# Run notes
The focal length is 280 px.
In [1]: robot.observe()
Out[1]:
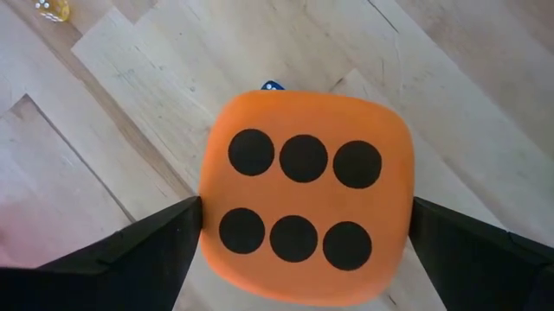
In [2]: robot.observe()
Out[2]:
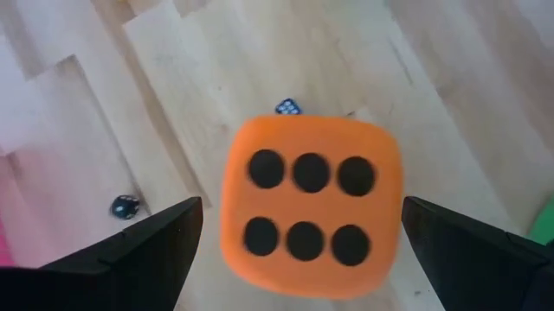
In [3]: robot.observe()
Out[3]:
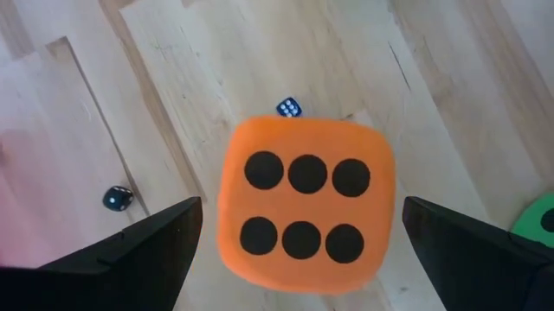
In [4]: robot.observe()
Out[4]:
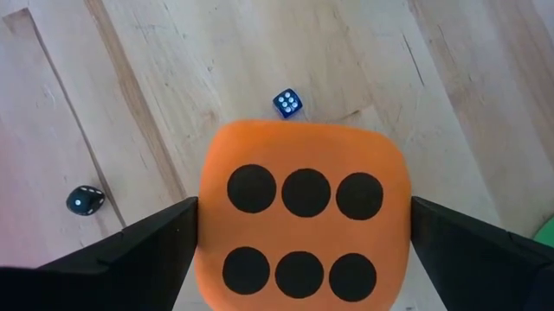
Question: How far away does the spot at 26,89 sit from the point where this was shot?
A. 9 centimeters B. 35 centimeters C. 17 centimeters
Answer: C

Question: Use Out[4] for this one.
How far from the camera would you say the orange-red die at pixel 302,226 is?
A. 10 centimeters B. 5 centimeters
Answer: A

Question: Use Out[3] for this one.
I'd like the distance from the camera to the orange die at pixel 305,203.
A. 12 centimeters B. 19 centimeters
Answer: A

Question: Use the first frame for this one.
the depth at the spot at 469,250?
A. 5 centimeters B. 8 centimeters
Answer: B

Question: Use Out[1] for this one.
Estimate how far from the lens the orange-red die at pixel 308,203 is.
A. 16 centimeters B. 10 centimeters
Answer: B

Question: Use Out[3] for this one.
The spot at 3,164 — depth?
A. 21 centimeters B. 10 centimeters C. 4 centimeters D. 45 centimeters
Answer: A

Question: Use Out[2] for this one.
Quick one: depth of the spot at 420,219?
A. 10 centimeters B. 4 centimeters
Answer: A

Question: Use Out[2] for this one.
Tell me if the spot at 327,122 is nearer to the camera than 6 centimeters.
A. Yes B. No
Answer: B

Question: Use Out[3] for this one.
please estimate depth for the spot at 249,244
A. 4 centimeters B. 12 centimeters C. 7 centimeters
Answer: B

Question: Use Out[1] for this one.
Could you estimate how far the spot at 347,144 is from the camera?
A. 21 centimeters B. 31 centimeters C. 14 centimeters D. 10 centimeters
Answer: D

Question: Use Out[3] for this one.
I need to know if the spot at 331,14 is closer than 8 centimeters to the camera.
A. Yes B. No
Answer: B

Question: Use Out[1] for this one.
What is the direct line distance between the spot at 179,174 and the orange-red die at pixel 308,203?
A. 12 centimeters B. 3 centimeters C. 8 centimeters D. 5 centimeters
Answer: A

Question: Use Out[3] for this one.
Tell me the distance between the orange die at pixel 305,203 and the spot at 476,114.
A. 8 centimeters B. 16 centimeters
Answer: B

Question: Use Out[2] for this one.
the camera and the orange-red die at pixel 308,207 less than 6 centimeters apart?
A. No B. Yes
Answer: A

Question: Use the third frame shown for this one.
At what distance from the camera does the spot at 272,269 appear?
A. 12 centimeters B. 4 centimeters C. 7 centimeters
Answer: A

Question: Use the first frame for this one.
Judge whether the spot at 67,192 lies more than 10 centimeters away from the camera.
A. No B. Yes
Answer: B

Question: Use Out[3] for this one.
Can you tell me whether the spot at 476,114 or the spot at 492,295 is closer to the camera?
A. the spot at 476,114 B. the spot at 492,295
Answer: B

